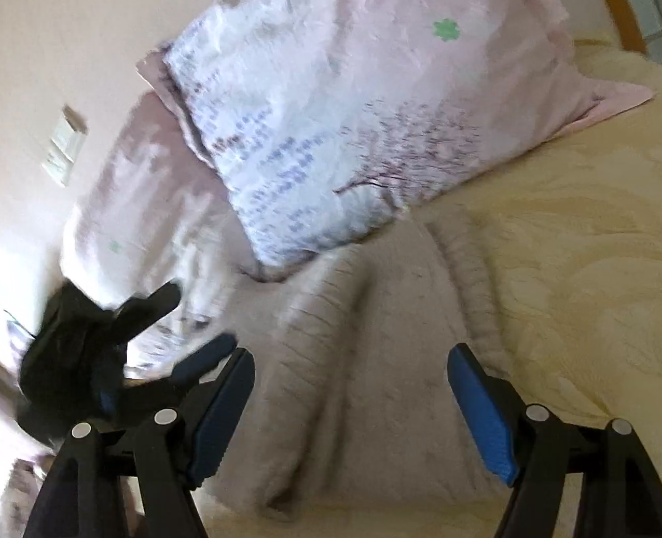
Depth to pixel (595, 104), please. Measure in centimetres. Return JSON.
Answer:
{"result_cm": 18.9}
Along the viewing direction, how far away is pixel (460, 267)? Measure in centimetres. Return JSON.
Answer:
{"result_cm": 19.5}
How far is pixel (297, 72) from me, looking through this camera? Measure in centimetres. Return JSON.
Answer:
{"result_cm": 25.3}
